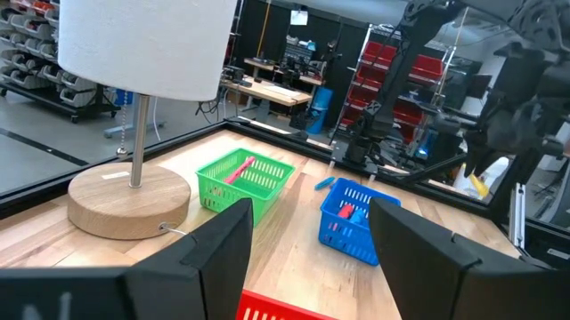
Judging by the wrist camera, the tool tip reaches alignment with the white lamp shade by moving up.
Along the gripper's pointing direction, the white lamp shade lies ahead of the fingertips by 18.5 centimetres.
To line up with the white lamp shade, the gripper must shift left.
